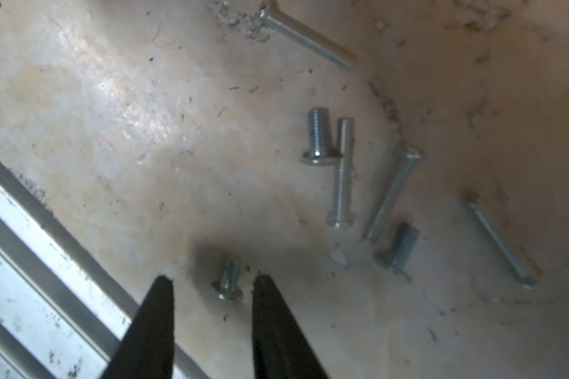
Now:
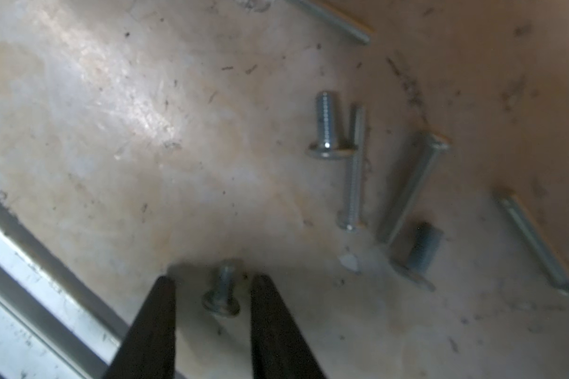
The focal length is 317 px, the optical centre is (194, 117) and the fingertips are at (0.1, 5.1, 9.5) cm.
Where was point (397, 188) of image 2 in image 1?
[380, 192]
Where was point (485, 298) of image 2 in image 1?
[459, 292]
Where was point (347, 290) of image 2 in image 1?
[337, 282]
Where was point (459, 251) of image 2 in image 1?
[434, 249]
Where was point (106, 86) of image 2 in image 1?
[132, 102]
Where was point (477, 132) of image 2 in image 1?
[446, 144]
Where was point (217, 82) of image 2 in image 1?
[225, 99]
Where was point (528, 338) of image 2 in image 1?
[499, 330]
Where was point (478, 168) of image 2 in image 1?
[448, 176]
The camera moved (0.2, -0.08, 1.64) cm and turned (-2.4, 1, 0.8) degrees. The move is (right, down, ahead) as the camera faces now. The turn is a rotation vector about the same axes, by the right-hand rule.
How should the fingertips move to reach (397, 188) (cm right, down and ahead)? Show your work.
Match in image 1: (380, 192)
Lens distortion: small
With the camera's turn undone = (380, 192) rotated by (2.4, -1, -0.8) degrees = (372, 175)
Parallax in x = 372 - 397 = -25 px
Pixels from centre = 372 - 194 = 178 px
Depth = (focal length * move right - pixels from centre * move ahead) / parallax = (317 * 0.2 - 178 * 1.64) / (-25) = (63.4 - 291.92) / (-25) = -228.52 / (-25) = 9.1 cm
Right of the camera ~ 5.9 cm
Down from the camera ~ 1.9 cm
Offset = (right, down, depth) - fingertips = (5.9, 1.9, 9.1) - (0.1, 5.1, 9.5) = (5.8, -3.2, -0.4) cm
Is that point where the fingertips would close? no
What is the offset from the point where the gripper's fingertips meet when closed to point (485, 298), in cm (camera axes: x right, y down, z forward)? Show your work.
Match in image 1: (459, 292)
Lens distortion: small
With the camera's turn undone = (459, 292) rotated by (2.4, -1, -0.8) degrees = (446, 269)
Parallax in x = 446 - 485 = -39 px
Pixels from centre = 446 - 194 = 252 px
Depth = (focal length * move right - pixels from centre * move ahead) / parallax = (317 * 0.2 - 252 * 1.64) / (-39) = (63.4 - 413.28) / (-39) = -349.88 / (-39) = 9.0 cm
Right of the camera ~ 8.3 cm
Down from the camera ~ 4.8 cm
Offset = (right, down, depth) - fingertips = (8.3, 4.8, 9.0) - (0.1, 5.1, 9.5) = (8.2, -0.3, -0.5) cm
Is that point where the fingertips would close? no
